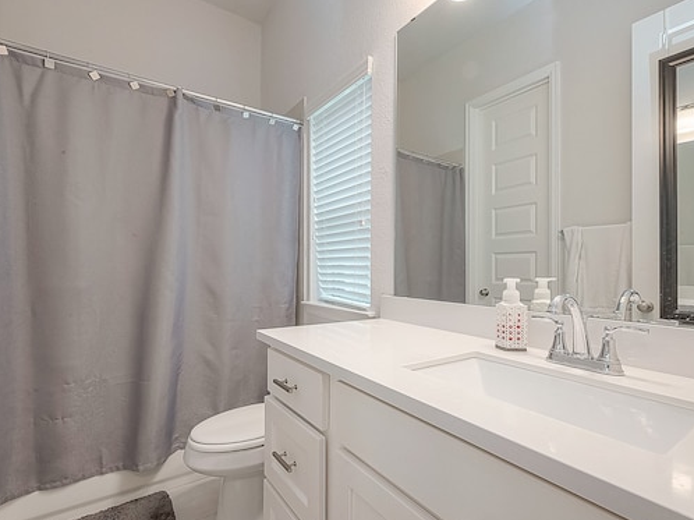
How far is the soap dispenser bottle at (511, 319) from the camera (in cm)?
93.8
